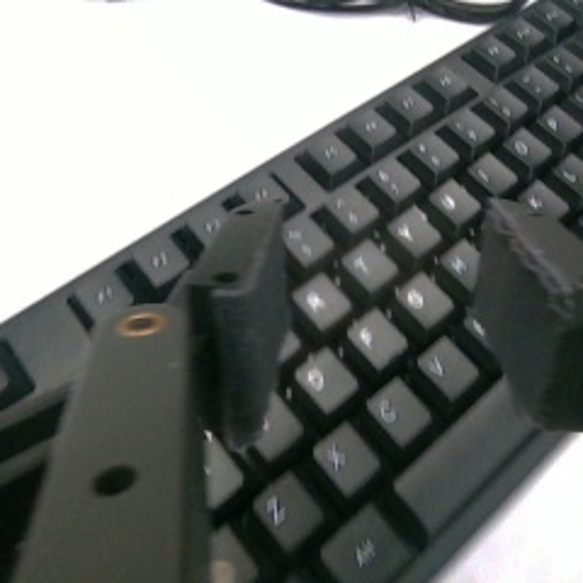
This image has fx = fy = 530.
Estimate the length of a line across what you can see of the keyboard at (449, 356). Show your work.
Real size ≈ 12.8 cm
Edges: (317, 133), (522, 480)
Apparent size = √((522 − 317)² + (480 − 133)²) = 403 px
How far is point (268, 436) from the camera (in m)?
0.136
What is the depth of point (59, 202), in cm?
19.1
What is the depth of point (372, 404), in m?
0.141
